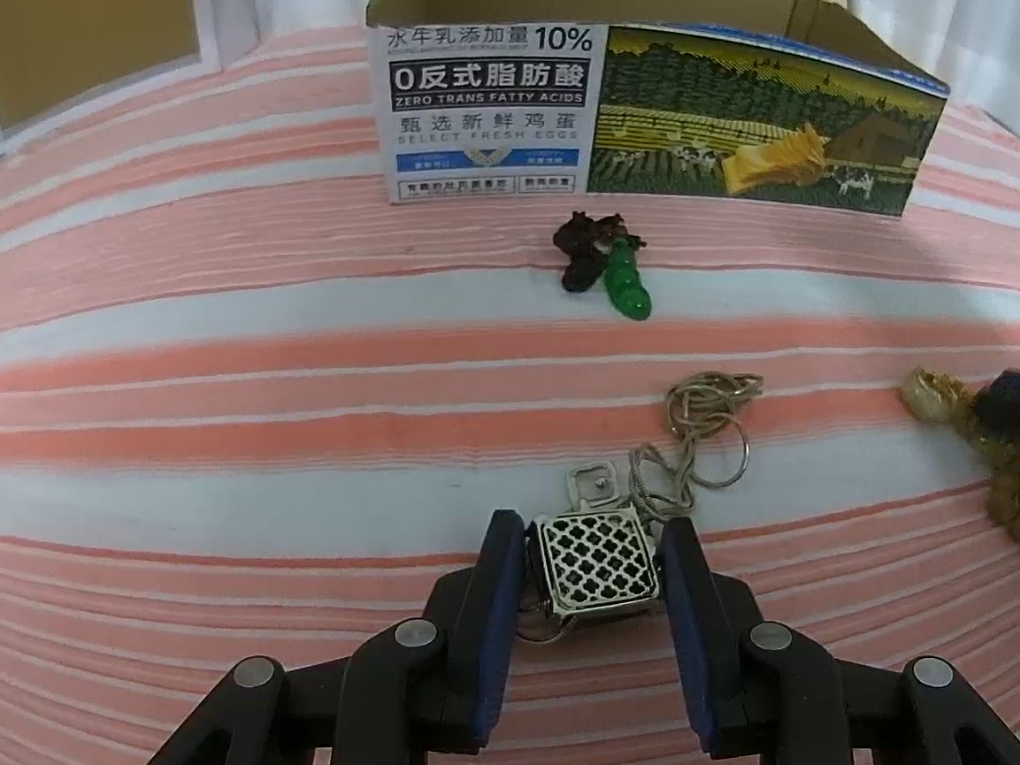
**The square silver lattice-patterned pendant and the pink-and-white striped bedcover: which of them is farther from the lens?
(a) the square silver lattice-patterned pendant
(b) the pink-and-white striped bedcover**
(b) the pink-and-white striped bedcover

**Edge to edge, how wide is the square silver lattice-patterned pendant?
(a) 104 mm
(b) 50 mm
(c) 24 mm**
(c) 24 mm

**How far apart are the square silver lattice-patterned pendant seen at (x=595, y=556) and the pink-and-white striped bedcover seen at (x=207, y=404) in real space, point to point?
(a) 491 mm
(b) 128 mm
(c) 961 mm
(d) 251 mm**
(b) 128 mm

